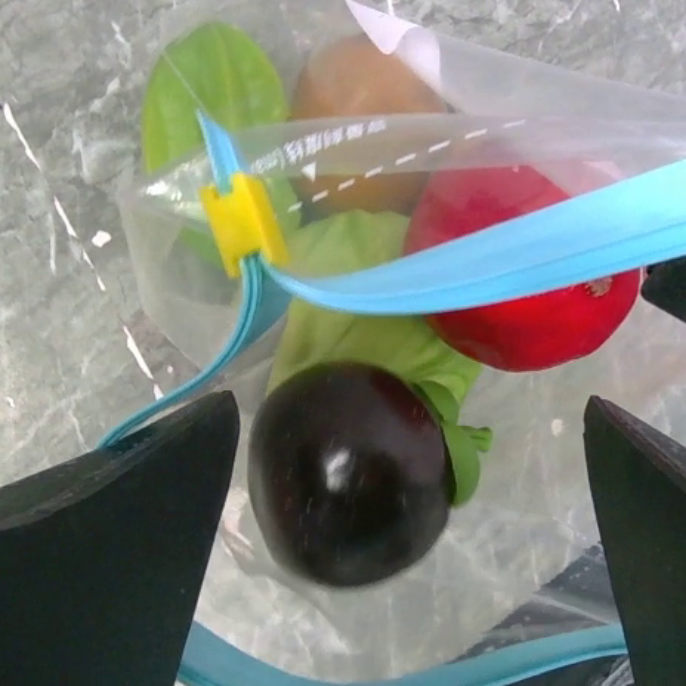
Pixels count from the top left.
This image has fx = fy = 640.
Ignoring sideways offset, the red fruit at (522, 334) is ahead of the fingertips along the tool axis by 3 centimetres.
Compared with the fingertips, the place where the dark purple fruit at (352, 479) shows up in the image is lower.
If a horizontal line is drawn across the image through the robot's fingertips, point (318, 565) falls below it.
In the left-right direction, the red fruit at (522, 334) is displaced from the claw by 3 centimetres to the right.
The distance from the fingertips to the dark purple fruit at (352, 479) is 3 centimetres.
